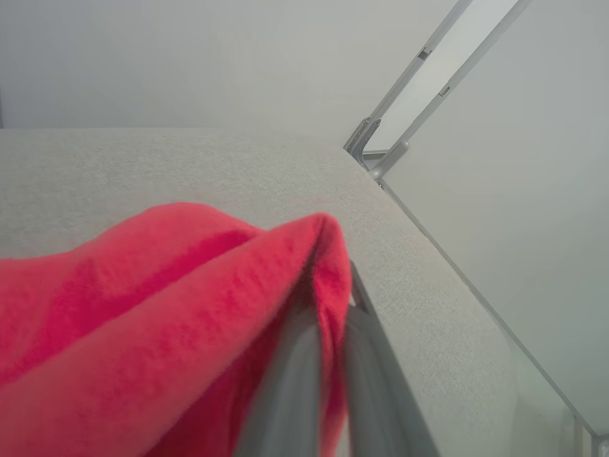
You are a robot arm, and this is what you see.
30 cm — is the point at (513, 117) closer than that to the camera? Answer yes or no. No.
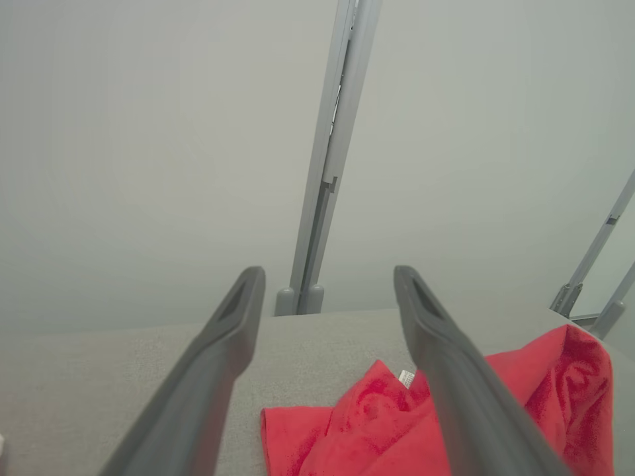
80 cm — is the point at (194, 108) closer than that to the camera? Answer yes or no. Yes.
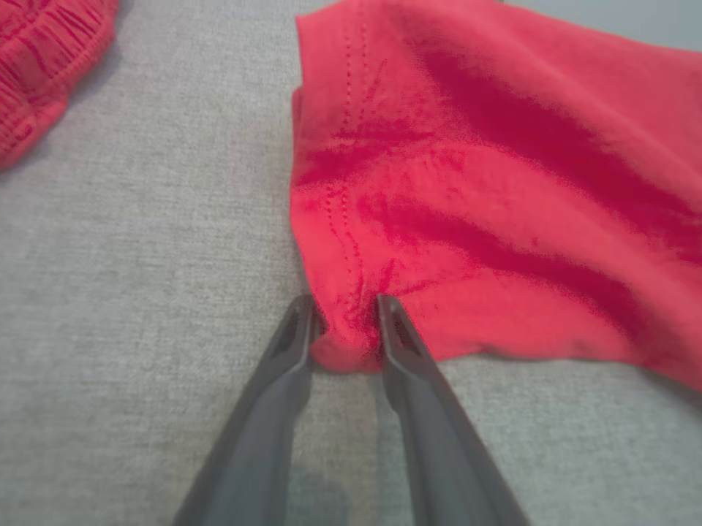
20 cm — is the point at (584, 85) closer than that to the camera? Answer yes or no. Yes.
